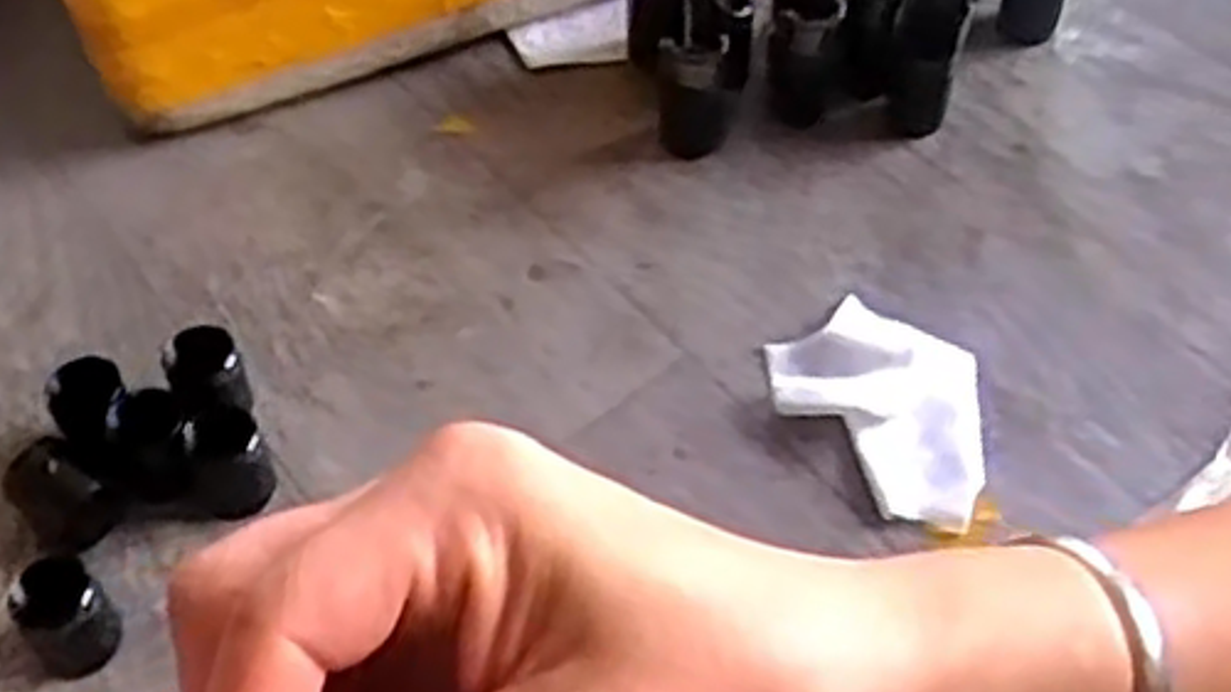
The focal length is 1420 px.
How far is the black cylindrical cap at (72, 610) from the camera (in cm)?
38.7
